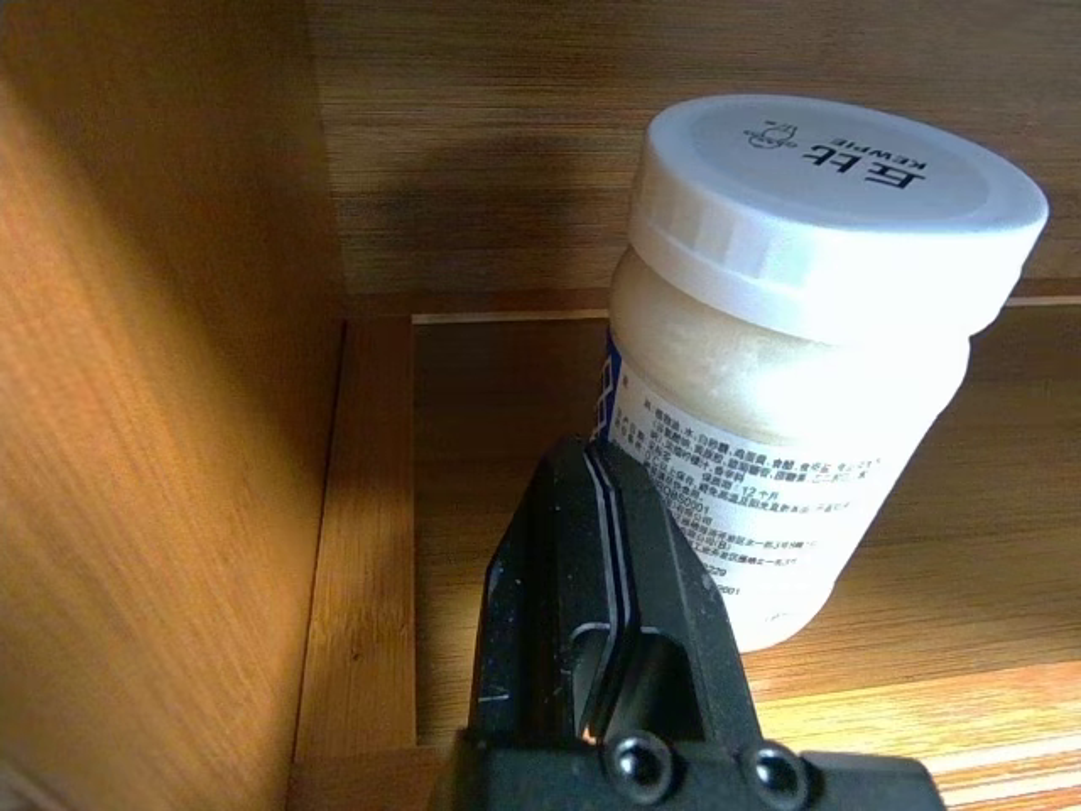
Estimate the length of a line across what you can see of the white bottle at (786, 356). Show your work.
Actual size ~ 4.8 cm
Edges: (620, 265), (923, 432)
Size in pixels = sqrt((923 - 620)**2 + (432 - 265)**2) = 346 px
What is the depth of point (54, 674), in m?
0.06
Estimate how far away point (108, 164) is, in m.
0.06
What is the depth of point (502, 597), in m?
0.07
